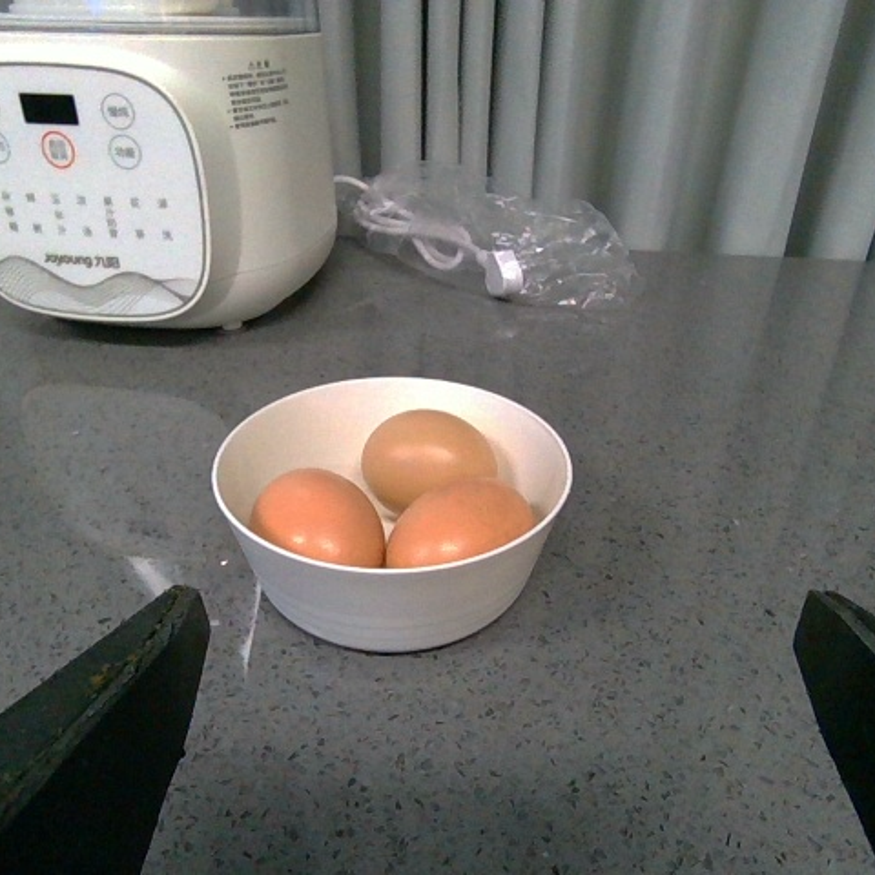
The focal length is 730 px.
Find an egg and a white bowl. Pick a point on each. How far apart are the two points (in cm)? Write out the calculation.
Egg: pixel (308, 511), depth ≈ 22.8 cm
White bowl: pixel (365, 609), depth ≈ 20.8 cm
Gap across the image ≈ 3.3 cm
Depth gap = 22.8 − 20.8 = 2.0 cm
Distance = √(gap across the image² + depth gap²) = √(3.3² + 2.0²) = 3.9 cm
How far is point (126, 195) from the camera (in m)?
0.377
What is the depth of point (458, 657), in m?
0.232
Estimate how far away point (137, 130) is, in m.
0.359
